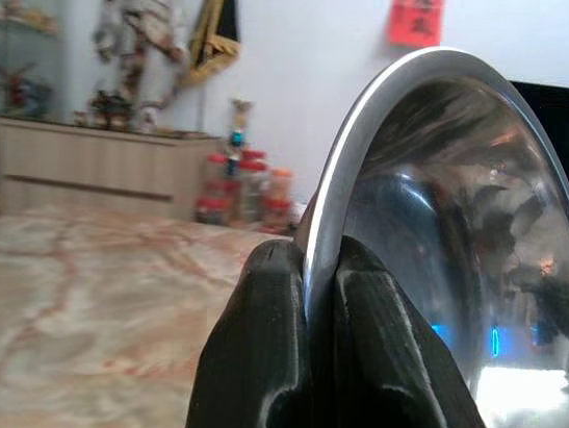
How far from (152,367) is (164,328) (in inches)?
2.78

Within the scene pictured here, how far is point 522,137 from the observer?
0.508ft

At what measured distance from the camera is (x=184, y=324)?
46.3 centimetres

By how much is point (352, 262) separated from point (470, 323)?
11.9 centimetres

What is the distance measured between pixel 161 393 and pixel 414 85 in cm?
32.9

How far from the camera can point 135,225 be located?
2.792 feet

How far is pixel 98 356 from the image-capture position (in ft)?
1.241

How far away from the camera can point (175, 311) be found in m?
0.486

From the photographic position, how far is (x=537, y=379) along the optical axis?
0.545 ft

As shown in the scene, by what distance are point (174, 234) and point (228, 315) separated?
0.784 meters

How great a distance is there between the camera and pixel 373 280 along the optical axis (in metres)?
0.072

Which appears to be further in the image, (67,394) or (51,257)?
(51,257)

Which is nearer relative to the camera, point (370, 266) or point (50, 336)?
point (370, 266)

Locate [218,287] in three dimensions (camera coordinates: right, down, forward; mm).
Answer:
(-89, 101, 572)

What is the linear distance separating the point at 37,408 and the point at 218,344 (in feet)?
1.044

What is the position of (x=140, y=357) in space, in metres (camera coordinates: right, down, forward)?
(-0.134, 0.134, 0.389)

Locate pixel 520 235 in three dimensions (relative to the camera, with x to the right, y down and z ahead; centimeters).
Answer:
(9.5, 0.9, 17.1)

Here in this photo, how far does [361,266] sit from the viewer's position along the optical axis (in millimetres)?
76

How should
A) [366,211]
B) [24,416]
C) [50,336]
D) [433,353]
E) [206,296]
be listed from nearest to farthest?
[433,353]
[366,211]
[24,416]
[50,336]
[206,296]

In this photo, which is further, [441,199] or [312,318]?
[441,199]

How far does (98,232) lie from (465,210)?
745 millimetres

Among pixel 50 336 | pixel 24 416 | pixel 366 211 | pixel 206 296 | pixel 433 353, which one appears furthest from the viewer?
pixel 206 296

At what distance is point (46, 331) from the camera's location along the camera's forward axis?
1.323 ft
